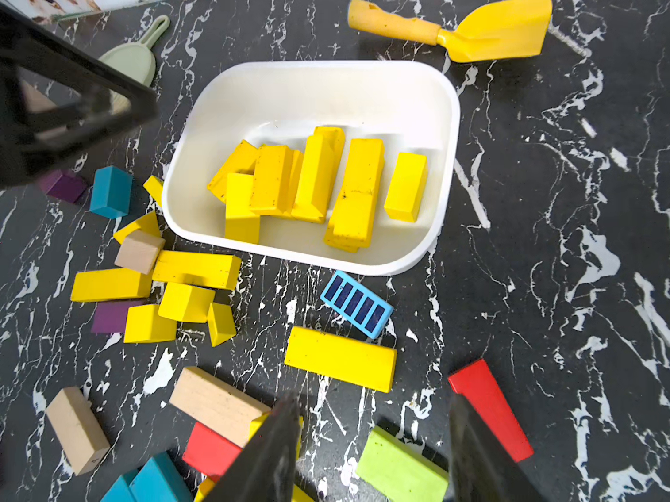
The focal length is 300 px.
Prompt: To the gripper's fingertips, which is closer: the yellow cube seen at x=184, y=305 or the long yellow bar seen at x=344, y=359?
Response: The long yellow bar.

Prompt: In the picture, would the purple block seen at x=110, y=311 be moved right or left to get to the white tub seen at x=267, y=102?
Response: Right.

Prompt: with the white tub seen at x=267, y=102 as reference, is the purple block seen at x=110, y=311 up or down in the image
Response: Down.

